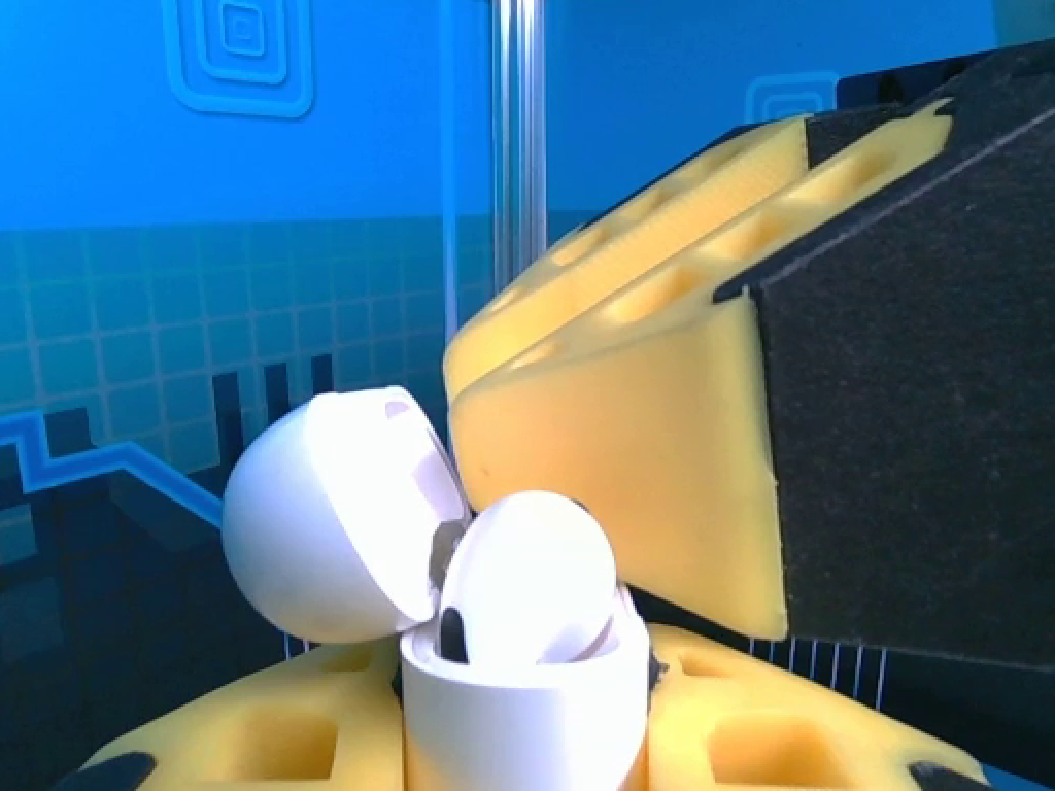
Question: Does the white earbud stay within the width that fits between gripper fingers opened to 2.5cm? Yes or no?
Answer: yes

Question: Direction in the image for moving the white earbud to the white case near x=524, y=761? Answer up or down.
Answer: down

